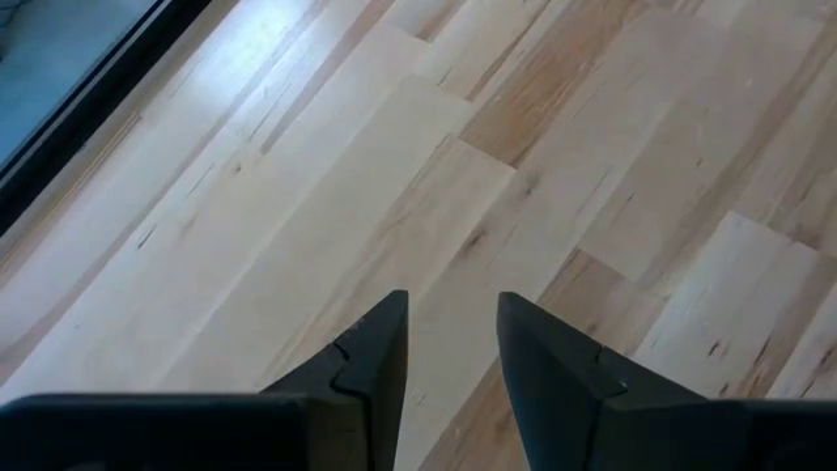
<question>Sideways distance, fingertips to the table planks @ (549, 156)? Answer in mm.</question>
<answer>53 millimeters right.</answer>
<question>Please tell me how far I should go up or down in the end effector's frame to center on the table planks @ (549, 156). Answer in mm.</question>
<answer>23 millimeters up.</answer>
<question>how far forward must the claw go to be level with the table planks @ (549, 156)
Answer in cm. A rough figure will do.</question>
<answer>12 centimeters.</answer>
